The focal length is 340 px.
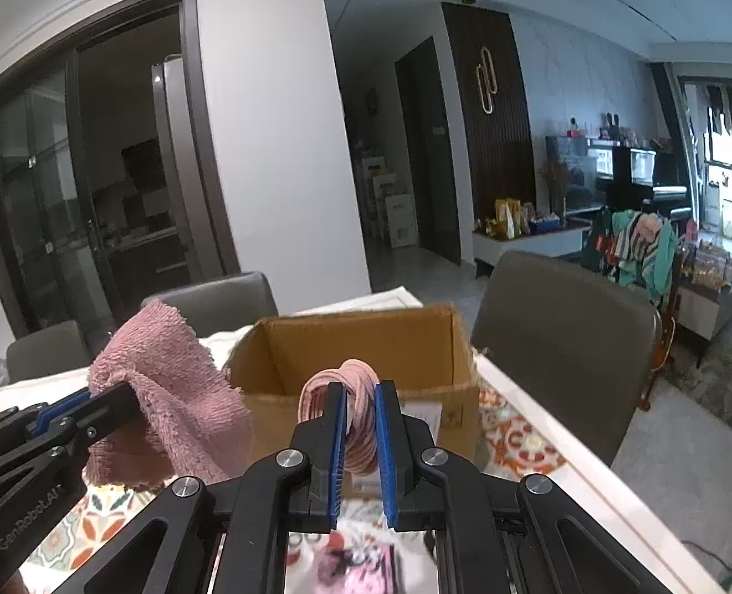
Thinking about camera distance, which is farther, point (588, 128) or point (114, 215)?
point (114, 215)

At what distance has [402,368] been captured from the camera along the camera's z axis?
1.304 feet

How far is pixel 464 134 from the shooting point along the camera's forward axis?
234.2 centimetres

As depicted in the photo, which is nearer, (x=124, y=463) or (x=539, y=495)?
(x=539, y=495)

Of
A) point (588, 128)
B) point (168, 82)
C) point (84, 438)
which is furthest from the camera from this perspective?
point (588, 128)

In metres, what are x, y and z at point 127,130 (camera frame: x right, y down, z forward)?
(-2.479, -1.757, 2.619)

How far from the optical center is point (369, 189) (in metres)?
3.883

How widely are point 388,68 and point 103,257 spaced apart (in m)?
3.311

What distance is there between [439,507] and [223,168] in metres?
1.526

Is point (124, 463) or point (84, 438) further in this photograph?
point (124, 463)

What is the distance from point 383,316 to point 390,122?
381.1 centimetres

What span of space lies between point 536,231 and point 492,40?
1.621 m

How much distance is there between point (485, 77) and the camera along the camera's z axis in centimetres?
210.6

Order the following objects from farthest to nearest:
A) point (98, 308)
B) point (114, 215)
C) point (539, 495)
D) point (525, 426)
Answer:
point (114, 215) > point (98, 308) > point (525, 426) > point (539, 495)

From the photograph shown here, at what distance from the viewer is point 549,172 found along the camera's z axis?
2.448 m

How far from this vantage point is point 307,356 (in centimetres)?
40.7

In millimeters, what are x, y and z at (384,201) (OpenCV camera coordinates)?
(207, -1044, 3627)

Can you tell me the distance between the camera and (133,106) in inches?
99.87

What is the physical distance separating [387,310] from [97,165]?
3.960m

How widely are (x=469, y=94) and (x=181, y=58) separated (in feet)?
6.531

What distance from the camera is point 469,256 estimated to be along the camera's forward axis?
2805 mm

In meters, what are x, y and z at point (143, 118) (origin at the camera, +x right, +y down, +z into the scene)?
(-2.292, -1.869, 2.624)

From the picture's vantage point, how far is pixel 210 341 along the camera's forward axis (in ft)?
2.272
